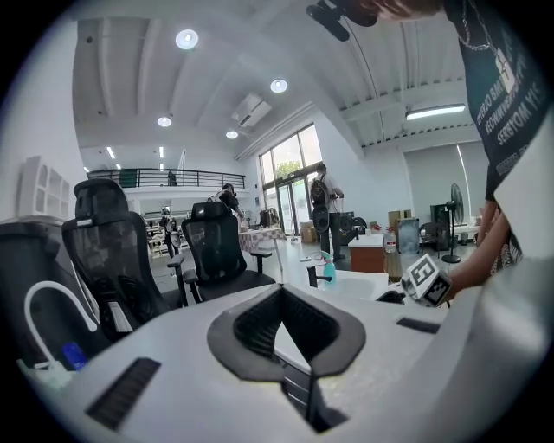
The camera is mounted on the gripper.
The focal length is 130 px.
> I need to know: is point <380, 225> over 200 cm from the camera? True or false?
True
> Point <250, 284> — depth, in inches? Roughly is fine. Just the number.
36
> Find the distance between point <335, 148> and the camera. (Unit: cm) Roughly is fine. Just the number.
377
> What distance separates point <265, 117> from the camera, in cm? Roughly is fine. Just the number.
500
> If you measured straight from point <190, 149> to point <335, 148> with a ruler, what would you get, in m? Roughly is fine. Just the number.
6.39
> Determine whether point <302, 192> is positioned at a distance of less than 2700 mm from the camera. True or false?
False
